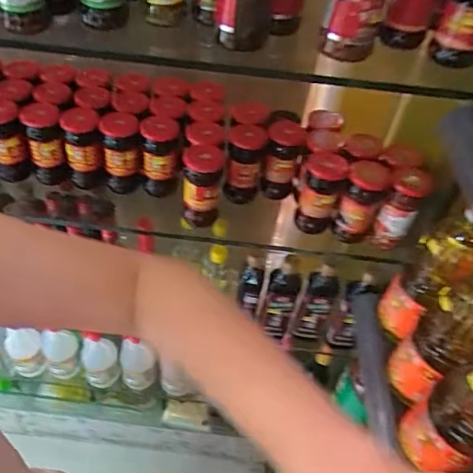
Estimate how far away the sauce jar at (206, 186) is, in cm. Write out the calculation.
Edges: (204, 145), (203, 227)
Physical size ≈ 13.9 cm
Apparent size = √((204 − 203)² + (227 − 145)²) = 82 px
Focal length ≈ 470 px
Depth = focal length × physical size / apparent size = 470 × 13.9 / 82 = 79.7 cm
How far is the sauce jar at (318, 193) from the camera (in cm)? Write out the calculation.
Edges: (331, 152), (304, 233)
Physical size ≈ 14.7 cm
Apparent size = √((331 − 304)² + (233 − 152)²) = 85 px
Depth = focal length × physical size / apparent size = 470 × 14.7 / 85 = 81.3 cm
